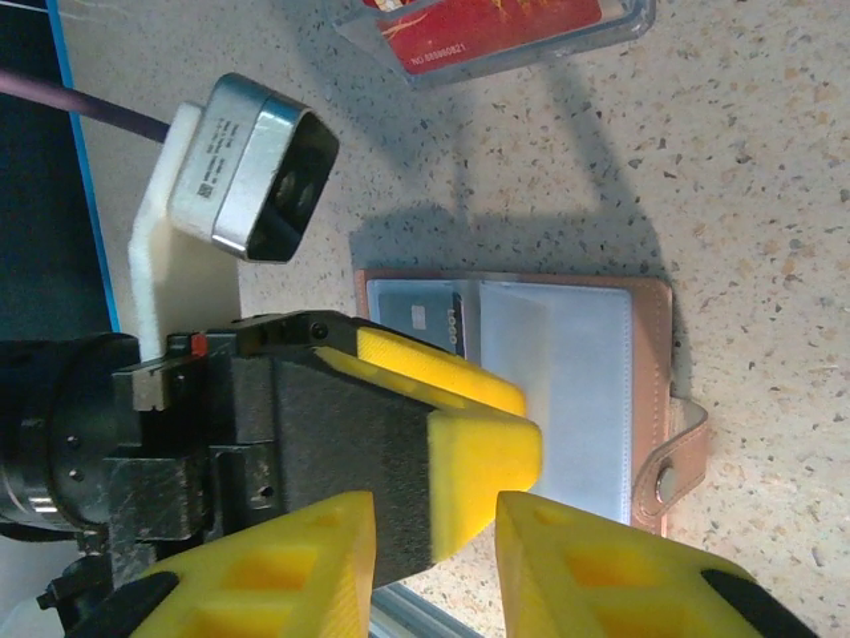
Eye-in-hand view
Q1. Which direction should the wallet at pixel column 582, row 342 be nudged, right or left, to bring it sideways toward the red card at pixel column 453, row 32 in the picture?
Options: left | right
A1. left

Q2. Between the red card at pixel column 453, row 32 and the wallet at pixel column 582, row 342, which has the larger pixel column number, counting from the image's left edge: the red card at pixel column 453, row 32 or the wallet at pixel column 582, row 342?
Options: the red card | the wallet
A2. the wallet

